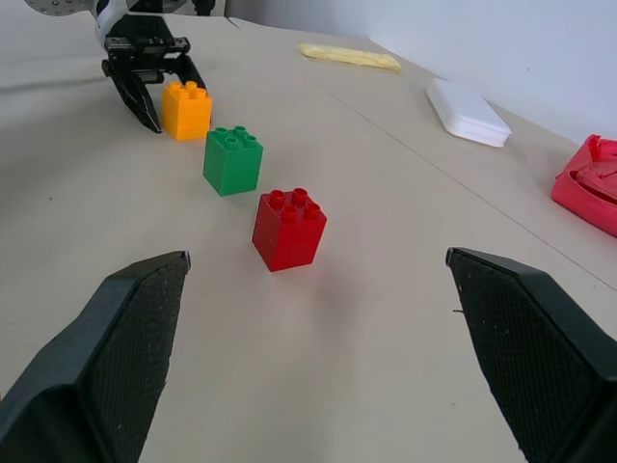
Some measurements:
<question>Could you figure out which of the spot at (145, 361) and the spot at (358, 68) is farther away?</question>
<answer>the spot at (358, 68)</answer>
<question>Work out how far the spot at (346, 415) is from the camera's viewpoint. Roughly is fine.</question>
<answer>~17 cm</answer>
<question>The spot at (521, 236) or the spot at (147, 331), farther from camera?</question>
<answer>the spot at (521, 236)</answer>
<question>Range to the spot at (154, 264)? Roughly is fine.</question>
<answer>~8 cm</answer>
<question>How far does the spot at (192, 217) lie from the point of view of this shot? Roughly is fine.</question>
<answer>~26 cm</answer>
